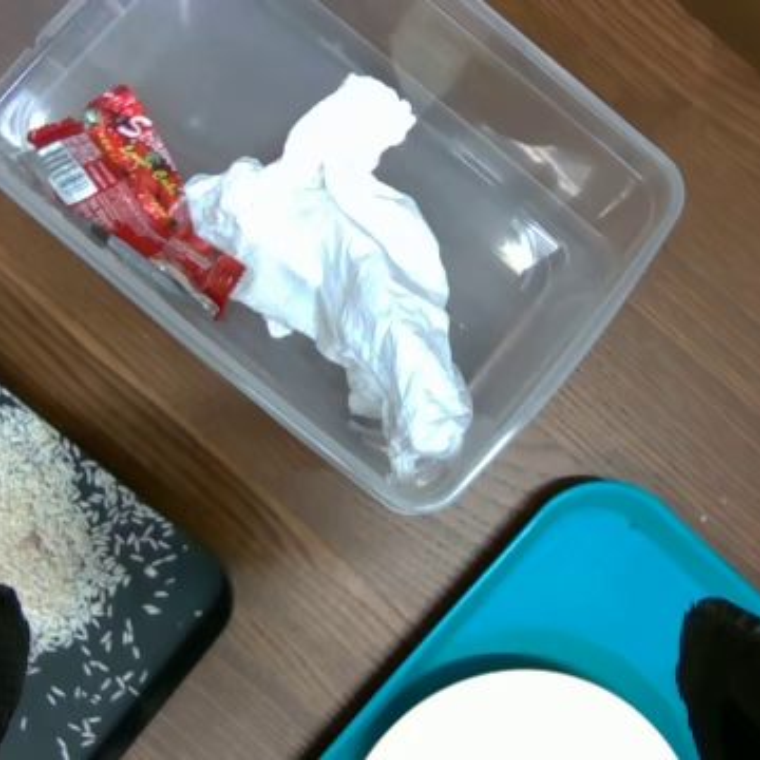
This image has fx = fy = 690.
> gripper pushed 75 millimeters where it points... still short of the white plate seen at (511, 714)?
yes
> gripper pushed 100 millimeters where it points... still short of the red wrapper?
yes
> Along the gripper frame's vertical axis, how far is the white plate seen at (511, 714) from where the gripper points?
down by 242 millimeters
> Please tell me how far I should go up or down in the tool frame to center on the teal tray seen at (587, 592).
down by 194 millimeters
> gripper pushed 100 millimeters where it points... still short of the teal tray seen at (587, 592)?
yes
